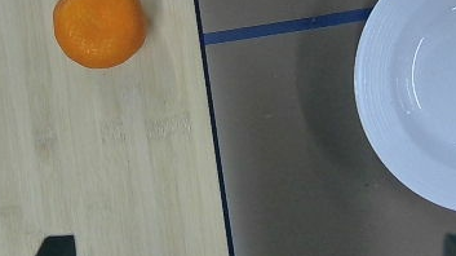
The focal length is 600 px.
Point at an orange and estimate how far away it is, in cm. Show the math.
Location: (98, 14)
Opposite edges: (58, 43), (140, 2)
Apparent size = sqrt((140 - 58)^2 + (43 - 2)^2) = 92 px
True size ≈ 7.0 cm
Distance from the camera = focal length * true size / apparent size = 600 * 7.0 / 92 = 45.7 cm
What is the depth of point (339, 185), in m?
0.523
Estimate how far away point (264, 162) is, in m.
0.523
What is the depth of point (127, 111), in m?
0.518
